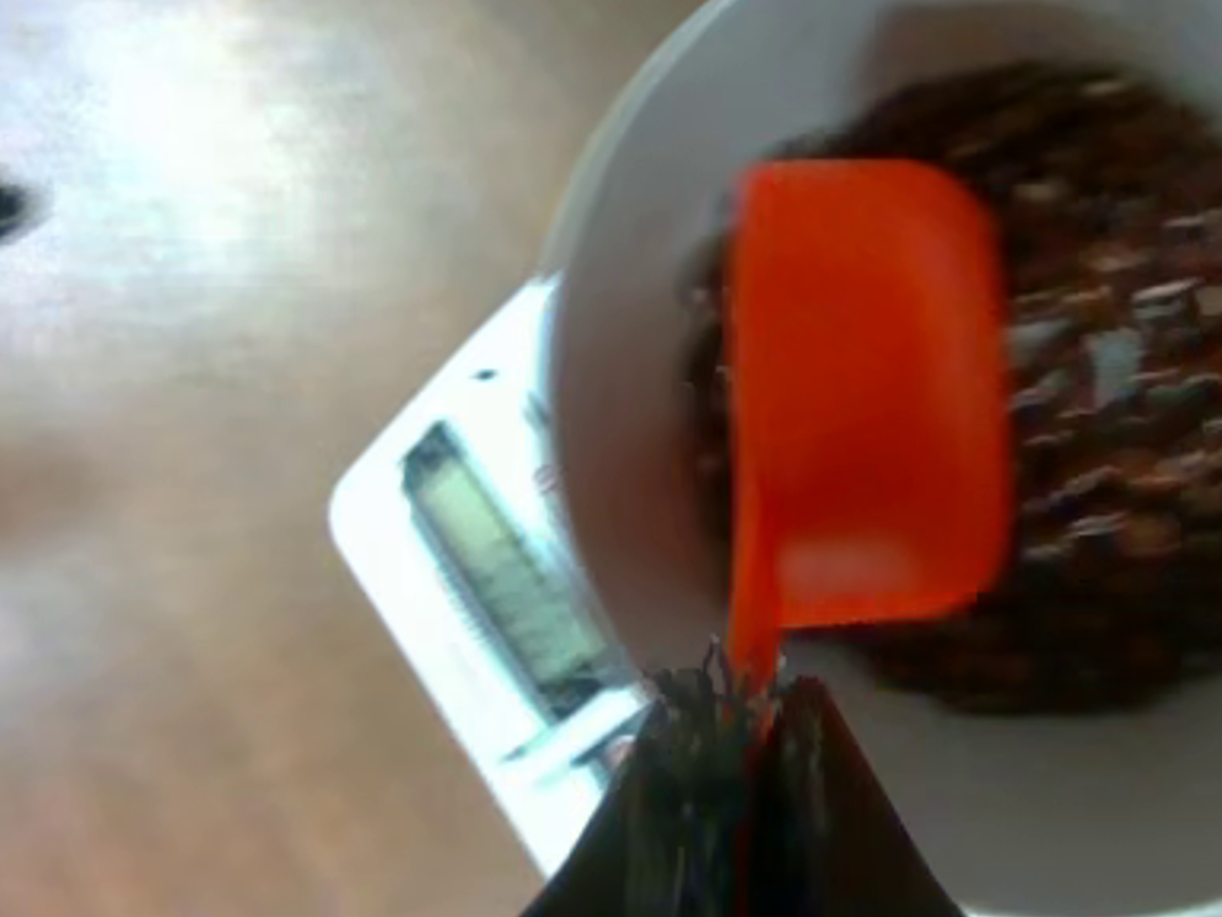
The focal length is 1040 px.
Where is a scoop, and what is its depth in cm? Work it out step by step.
Position in the image: (870, 300)
Edge pixels: (868, 160), (868, 619)
Apparent span = 619 - 160 = 459 px
Physical span: about 5.6 cm
Depth = focal length * physical span / apparent span = 1040 * 5.6 / 459 = 12.7 cm
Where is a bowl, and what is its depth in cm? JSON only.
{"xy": [1188, 810], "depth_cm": 12.1}
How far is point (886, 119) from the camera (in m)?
0.154
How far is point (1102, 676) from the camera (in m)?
0.146
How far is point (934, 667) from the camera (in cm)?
15.4
